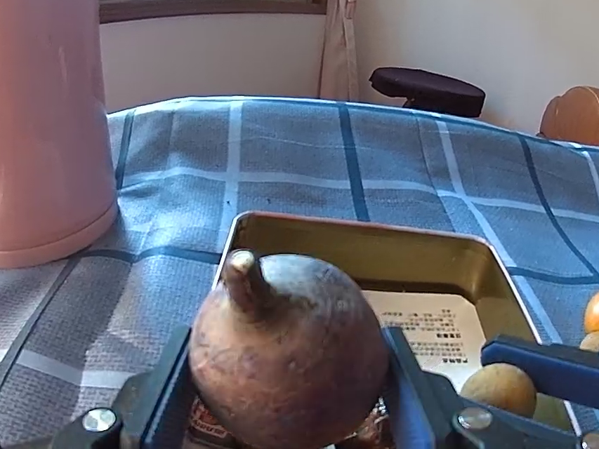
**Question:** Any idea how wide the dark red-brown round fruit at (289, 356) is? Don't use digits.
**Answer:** Five centimetres

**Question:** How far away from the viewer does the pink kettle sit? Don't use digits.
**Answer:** Twenty-one centimetres

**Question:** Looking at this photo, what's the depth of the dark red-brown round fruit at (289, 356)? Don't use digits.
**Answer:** Eight centimetres

